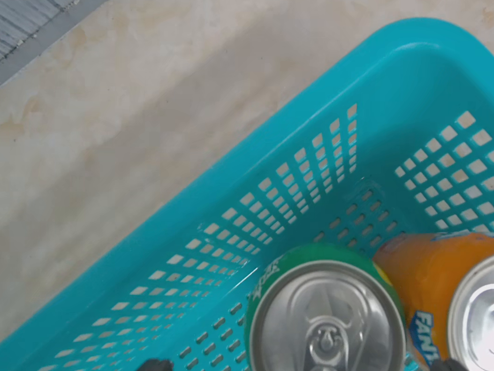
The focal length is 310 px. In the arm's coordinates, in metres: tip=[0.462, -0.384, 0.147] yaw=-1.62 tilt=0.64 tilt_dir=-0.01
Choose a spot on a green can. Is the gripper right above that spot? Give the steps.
Green can: pixel (328, 345)
Spot straight below the gripper: (291, 354)
Gap right in the image ≈ 0.013 m
Gap up in the image ≈ 0.003 m
Image right, in the arm's axes = (cos(yaw), sin(yaw)) = (cos(-1.62), sin(-1.62)) = (-0.049, -0.999)
Image up, in the arm's axes = (-sin(yaw), cos(yaw)) = (0.999, -0.049)
Move = gap right × image right + gap up × image up = 0.013 × (-0.049, -0.999) + 0.003 × (0.999, -0.049) = (0.002, -0.013) m
Goal = tip + move = (0.462, -0.384) + (0.002, -0.013) = (0.464, -0.397) m
Distance to move = √(0.002² + (-0.013)²) = 0.013 m
Lined up (within 0.02 m)? 0.013 < 0.02, so yes
